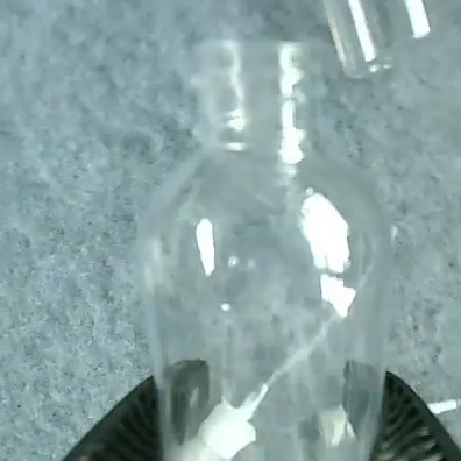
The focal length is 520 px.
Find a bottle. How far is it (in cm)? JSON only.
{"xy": [266, 246], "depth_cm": 17.5}
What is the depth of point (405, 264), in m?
0.241
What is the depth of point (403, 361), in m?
0.244
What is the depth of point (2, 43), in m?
0.203
